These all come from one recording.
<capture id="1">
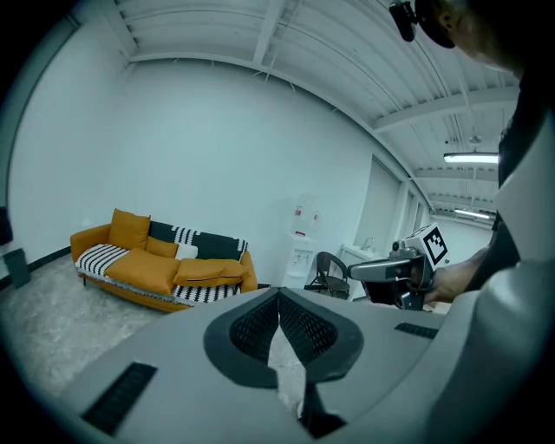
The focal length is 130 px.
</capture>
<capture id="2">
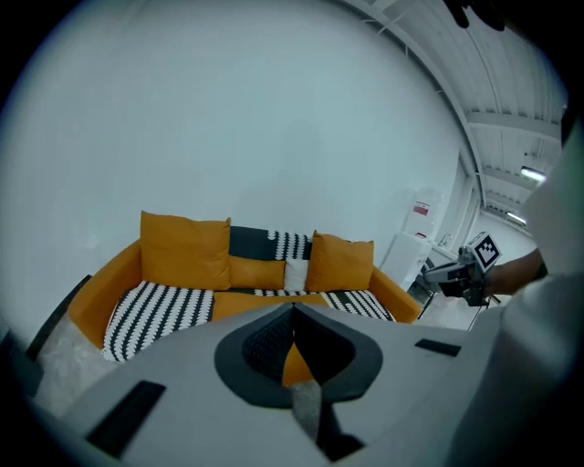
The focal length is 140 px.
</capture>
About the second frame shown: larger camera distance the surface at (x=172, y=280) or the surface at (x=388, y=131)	the surface at (x=388, y=131)
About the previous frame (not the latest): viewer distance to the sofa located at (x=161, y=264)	0.8 metres
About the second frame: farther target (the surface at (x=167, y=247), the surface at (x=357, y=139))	the surface at (x=357, y=139)
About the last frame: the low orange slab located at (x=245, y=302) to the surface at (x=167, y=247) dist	0.5 metres
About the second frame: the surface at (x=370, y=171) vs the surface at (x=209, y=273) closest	the surface at (x=209, y=273)
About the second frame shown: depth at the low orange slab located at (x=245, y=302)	0.5 metres
